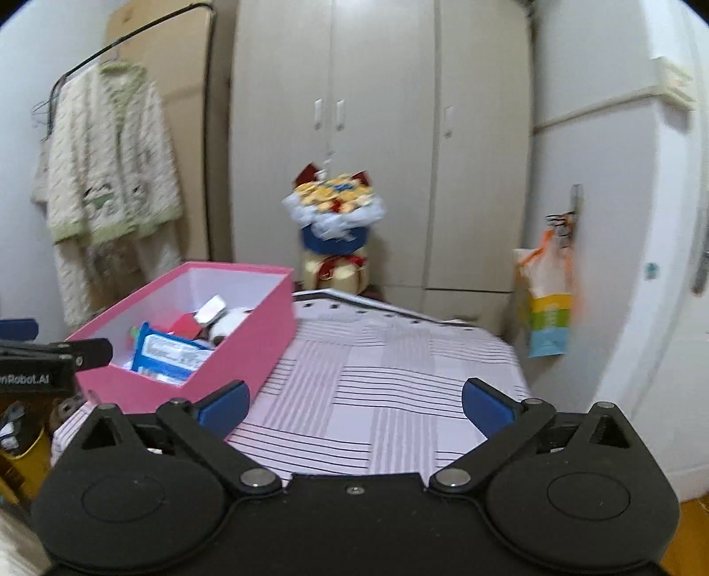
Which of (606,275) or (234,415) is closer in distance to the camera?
(234,415)

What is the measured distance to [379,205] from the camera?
89.5cm

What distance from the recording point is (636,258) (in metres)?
0.463

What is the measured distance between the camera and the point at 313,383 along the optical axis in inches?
17.14

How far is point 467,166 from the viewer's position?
1003mm

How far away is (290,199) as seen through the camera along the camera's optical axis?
84.3 centimetres

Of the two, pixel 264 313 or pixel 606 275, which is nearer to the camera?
pixel 264 313

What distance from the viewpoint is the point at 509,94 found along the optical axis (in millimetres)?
878

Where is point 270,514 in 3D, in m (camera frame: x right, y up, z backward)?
(-0.014, -0.035, -0.047)

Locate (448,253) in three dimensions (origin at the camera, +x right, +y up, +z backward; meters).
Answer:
(0.334, 0.196, -1.135)

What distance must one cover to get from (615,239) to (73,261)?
1521mm

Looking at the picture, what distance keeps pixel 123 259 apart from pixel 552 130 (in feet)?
6.001

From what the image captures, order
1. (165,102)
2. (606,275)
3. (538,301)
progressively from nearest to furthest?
1. (606,275)
2. (538,301)
3. (165,102)

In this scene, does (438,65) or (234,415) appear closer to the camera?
(234,415)

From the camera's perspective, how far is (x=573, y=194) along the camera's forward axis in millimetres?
735

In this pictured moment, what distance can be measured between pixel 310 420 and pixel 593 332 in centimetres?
65.5

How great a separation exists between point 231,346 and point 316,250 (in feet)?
2.023

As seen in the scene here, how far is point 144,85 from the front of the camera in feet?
2.717

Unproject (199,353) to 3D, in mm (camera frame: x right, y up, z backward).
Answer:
(-183, -53, -356)

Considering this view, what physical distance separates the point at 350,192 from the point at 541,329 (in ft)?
2.040

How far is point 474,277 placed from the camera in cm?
116.8

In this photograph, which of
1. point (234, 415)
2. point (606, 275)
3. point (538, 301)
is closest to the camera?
point (234, 415)

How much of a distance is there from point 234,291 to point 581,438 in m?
0.532
